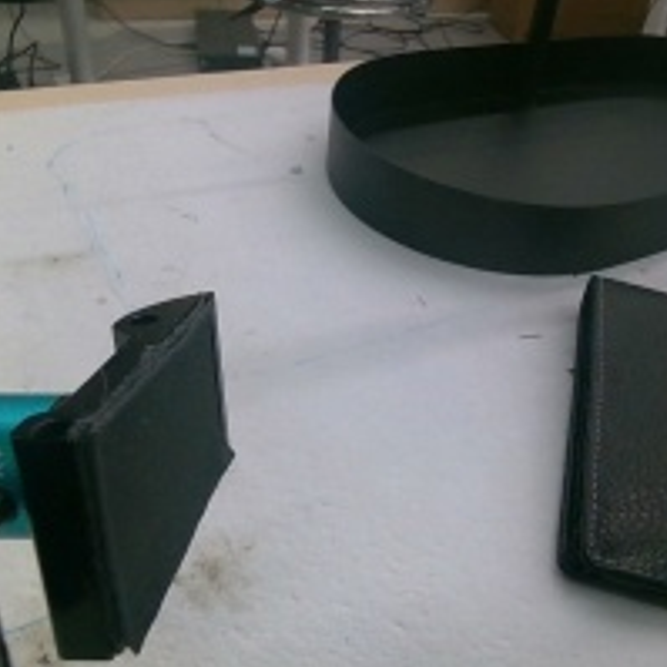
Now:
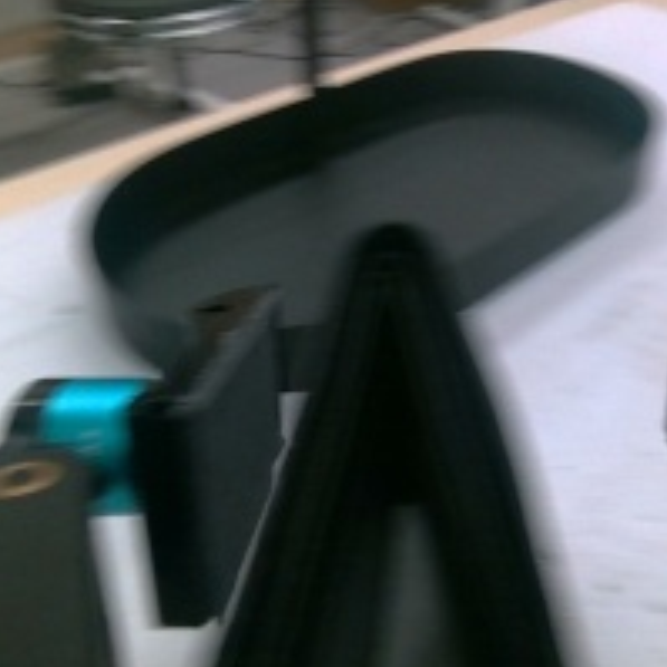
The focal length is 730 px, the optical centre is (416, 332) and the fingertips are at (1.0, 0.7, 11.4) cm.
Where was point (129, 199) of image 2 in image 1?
[362, 85]
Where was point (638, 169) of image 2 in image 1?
out of view
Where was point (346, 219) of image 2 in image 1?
[540, 152]
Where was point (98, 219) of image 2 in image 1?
[334, 95]
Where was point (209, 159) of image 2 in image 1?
[430, 74]
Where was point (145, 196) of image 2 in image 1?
[380, 86]
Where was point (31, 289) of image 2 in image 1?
[257, 149]
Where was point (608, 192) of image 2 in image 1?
out of view
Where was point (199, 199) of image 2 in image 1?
[411, 108]
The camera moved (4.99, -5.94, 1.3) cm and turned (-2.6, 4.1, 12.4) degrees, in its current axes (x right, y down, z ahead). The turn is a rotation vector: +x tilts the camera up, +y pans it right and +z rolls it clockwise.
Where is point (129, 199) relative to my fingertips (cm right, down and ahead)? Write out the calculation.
Same point in image 1: (362, 85)
Lens distortion: small
Without the rotation = (362, 85) rotated by (2.6, -4.1, -12.4) degrees = (251, 69)
Disparity in y = 69 - 199 = -130 px
Pixels from centre = 69 - 332 = -263 px
Depth = (focal length · move down - pixels from centre · move ahead) / disparity = (730 · (-5.94) - (-263) · 1.3) / (-130) = (-4336.2 - (-341.9)) / (-130) = -3994.3 / (-130) = 30.7 cm
Right of the camera = (x - centre x) · depth / focal length = (129 - 416) · 30.7 / 730 = -12.1 cm
Down from the camera = (y - centre y) · depth / focal length = (199 - 332) · 30.7 / 730 = -5.6 cm
Offset = (right, down, depth) - fingertips = (-12.1, -5.6, 30.7) - (1.0, 0.7, 11.4) = (-13.1, -6.3, 19.3) cm
Would closing now pinch that exact spot? no
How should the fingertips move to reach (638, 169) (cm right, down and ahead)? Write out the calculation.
Same point in image 1: out of view, so can't triangulate
Depth by eye ≈ 33.8 cm
Right of the camera = (x - centre x) · depth / focal length = (638 - 416) · 33.8 / 730 = 10.3 cm
Down from the camera = (y - centre y) · depth / focal length = (169 - 332) · 33.8 / 730 = -7.5 cm
Offset = (right, down, depth) - fingertips = (10.3, -7.5, 33.8) - (1.0, 0.7, 11.4) = (9.3, -8.2, 22.4) cm
Would closing now pinch that exact spot? no
